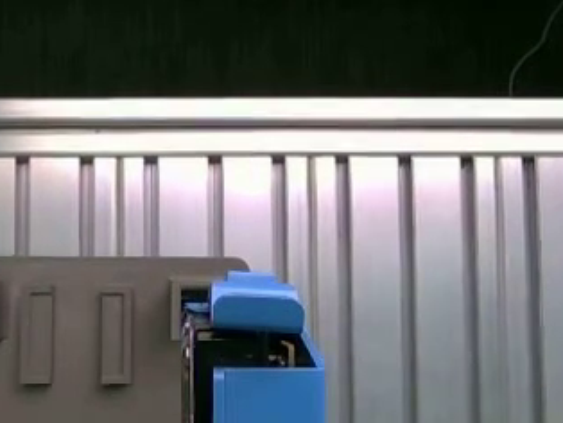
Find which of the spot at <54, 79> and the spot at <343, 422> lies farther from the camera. The spot at <54, 79>
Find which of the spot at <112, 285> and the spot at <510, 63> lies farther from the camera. The spot at <510, 63>
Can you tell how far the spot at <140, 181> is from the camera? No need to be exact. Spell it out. Seventeen inches
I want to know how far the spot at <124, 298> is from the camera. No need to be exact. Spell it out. Sixteen inches
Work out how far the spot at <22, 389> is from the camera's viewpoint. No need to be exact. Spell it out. Sixteen inches
